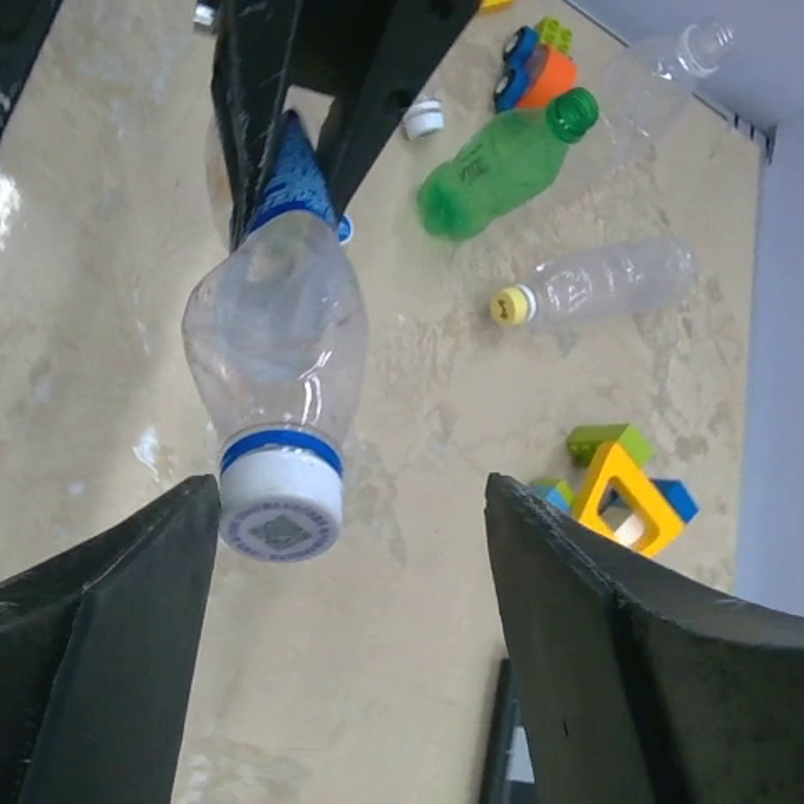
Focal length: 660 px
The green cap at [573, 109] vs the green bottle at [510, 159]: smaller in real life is the green cap.
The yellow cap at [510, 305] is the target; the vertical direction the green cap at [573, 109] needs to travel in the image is down.
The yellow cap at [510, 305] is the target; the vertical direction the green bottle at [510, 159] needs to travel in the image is down.
